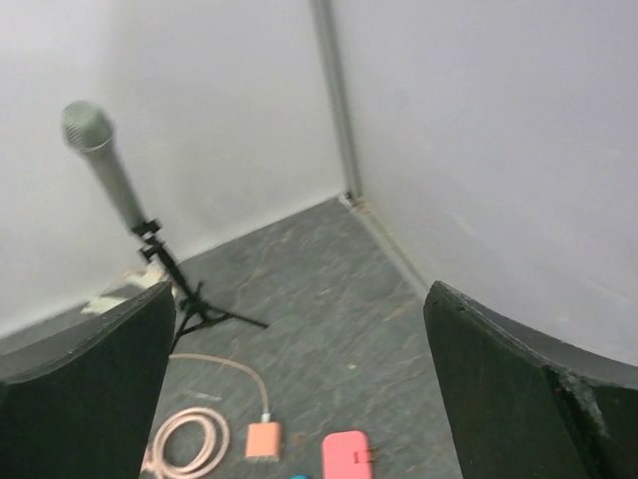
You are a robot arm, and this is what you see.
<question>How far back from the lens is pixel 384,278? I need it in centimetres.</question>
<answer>73.4 centimetres</answer>
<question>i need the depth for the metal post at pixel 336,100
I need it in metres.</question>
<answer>0.791 metres</answer>
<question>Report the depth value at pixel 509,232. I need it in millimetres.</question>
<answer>461 millimetres</answer>
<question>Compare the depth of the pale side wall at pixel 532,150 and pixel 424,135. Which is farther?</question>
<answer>pixel 424,135</answer>
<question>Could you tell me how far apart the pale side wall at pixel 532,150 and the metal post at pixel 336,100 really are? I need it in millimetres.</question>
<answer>472 millimetres</answer>
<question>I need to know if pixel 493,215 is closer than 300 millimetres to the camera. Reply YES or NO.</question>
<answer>NO</answer>
